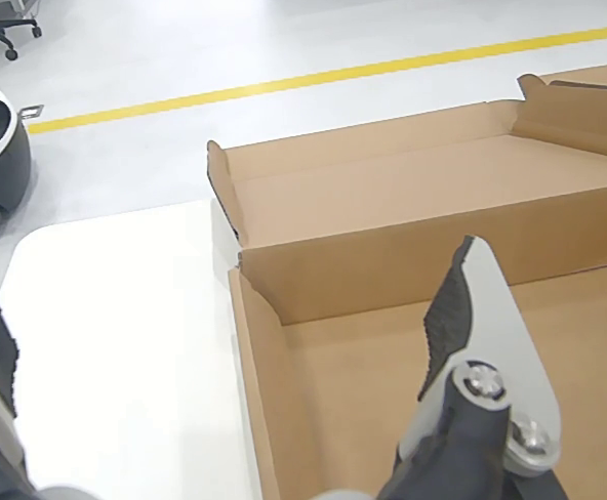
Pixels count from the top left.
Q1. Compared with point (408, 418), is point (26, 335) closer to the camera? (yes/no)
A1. No.

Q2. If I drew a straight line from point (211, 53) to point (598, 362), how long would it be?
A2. 223.1 cm.

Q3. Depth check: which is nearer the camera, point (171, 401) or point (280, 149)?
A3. Point (171, 401).

